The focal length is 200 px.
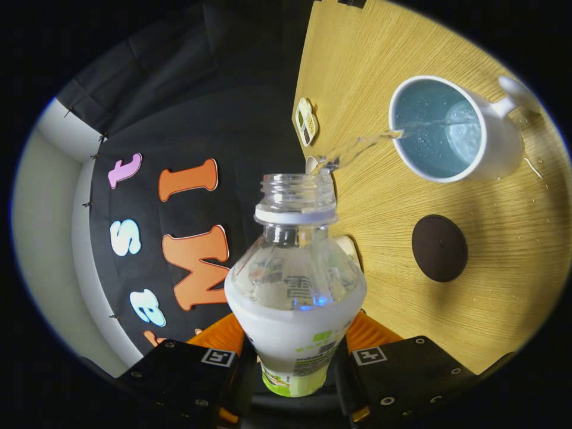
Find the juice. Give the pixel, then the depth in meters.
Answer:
(356,148), 0.406 meters

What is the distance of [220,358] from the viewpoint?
63 mm

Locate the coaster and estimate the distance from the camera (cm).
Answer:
(439, 247), 23.0 cm

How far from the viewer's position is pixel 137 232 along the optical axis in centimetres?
68.1

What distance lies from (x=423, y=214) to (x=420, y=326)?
0.275 meters

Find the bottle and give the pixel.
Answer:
(295, 280)

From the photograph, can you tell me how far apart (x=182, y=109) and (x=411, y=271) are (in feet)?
4.119

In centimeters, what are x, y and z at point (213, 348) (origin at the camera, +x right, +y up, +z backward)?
(-3.8, -7.7, -7.1)

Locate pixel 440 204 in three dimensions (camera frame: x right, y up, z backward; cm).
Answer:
(22.3, 1.9, -21.9)

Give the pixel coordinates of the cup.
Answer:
[460, 128]

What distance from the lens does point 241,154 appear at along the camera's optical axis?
2.474 ft

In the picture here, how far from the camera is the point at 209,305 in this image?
24.16 inches

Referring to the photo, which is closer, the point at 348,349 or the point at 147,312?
the point at 348,349

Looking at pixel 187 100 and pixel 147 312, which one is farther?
pixel 187 100

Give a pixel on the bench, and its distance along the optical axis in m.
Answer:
(385,196), 0.355 m

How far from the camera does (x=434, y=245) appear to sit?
9.47 inches

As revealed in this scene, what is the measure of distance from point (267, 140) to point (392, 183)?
23.69 inches

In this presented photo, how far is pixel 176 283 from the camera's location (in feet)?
2.081

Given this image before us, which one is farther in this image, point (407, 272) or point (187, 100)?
point (187, 100)

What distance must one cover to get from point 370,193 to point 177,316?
856 mm

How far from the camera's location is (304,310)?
6.5 centimetres

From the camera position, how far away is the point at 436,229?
0.233 m
